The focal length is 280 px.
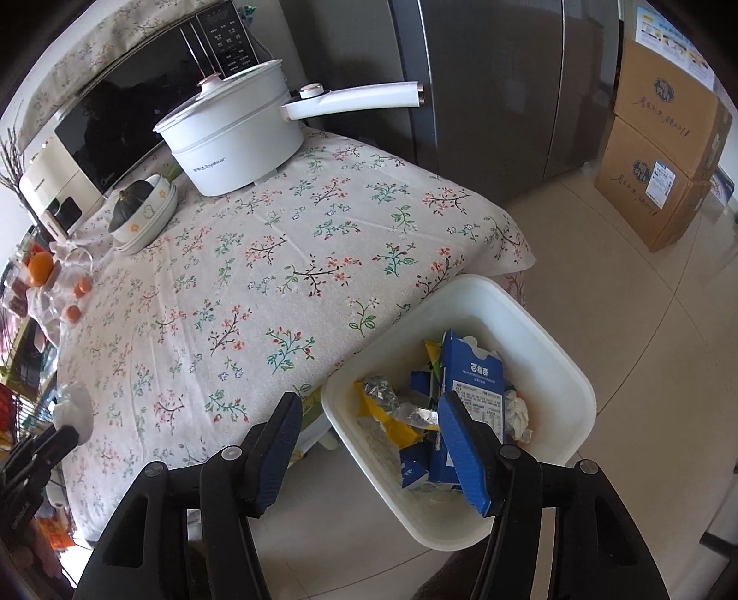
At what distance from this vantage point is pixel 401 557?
380 mm

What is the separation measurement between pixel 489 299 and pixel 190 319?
0.35 metres

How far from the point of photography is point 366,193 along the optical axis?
0.32 meters

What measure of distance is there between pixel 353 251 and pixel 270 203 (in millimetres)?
174

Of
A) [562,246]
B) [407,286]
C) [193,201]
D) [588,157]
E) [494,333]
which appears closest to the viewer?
[407,286]

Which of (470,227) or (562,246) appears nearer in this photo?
(470,227)

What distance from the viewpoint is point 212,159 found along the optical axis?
1.045 ft

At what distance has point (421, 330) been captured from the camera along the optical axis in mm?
333

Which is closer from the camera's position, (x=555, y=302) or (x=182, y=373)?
(x=182, y=373)

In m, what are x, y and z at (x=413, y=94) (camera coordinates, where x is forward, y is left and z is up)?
(0.283, -0.057, 0.305)

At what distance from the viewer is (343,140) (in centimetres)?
40.6

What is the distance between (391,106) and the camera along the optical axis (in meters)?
0.31

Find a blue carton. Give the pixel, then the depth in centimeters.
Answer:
[470,373], 30.5 centimeters

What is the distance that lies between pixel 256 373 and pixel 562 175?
1.04 m

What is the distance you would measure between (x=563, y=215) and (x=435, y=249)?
0.66 meters

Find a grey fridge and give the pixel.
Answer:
[483, 82]

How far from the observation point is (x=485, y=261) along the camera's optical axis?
0.950 feet

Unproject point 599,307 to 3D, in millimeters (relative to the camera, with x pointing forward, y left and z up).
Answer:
(502, -531, 40)

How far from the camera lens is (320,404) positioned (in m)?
0.30

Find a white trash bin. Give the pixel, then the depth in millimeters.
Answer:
(529, 323), 261 millimeters
